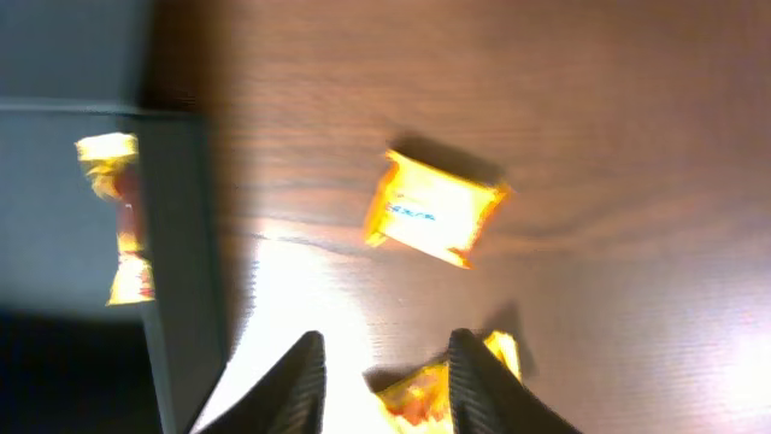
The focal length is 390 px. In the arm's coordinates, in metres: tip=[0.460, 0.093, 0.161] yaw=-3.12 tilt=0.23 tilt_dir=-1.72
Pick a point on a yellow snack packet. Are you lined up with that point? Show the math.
Yellow snack packet: pixel (416, 399)
Going straight down, the gripper lands at: (373, 217)
Offset right in the picture ≈ 0.030 m
Offset up in the picture ≈ -0.128 m
Picture right, in the arm's axes = (cos(yaw), sin(yaw)) = (cos(-3.12), sin(-3.12)) = (-1.000, -0.022)
Picture up, in the arm's axes = (-sin(yaw), cos(yaw)) = (0.022, -1.000)
Move = offset right · picture right + offset up · picture up = 0.030 · (-1.000, -0.022) + (-0.128) · (0.022, -1.000) = (-0.033, 0.127) m
New position = tip + move = (0.460, 0.093) + (-0.033, 0.127) = (0.427, 0.220) m
Length of the move = √((-0.033)² + 0.127²) = 0.131 m
Lined up (within 0.02 m)? 0.131 ≥ 0.02, so no
